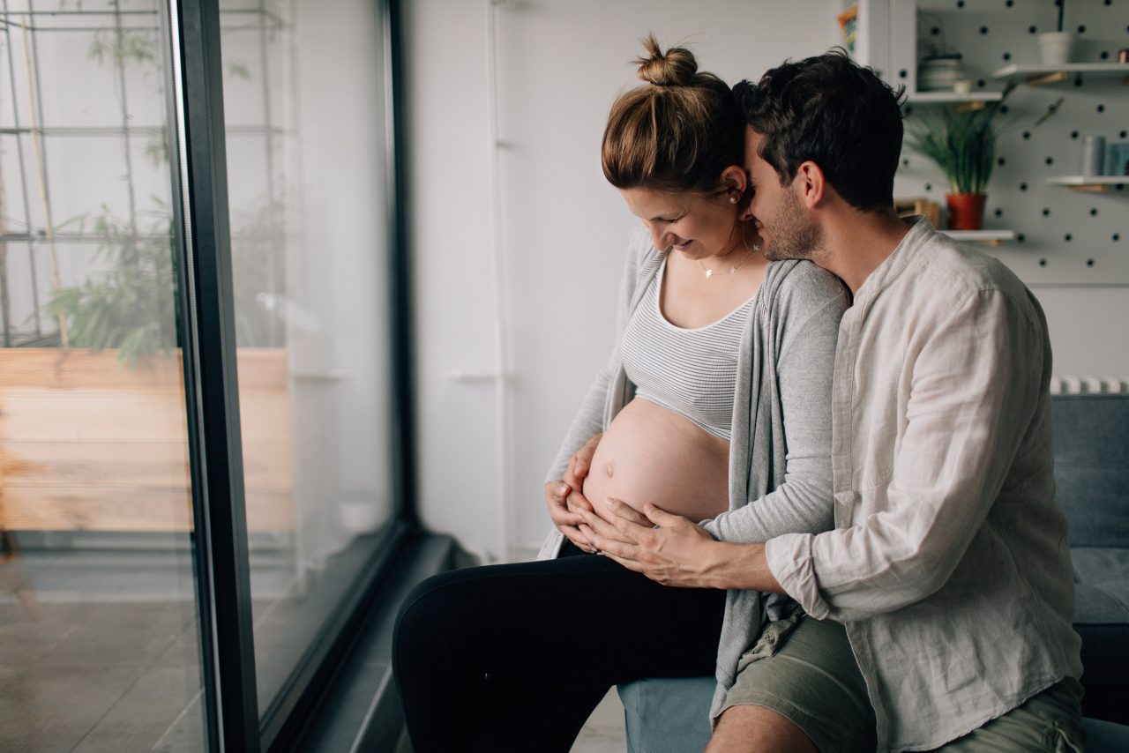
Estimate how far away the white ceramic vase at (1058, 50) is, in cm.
242.8
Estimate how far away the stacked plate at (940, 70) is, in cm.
245.1
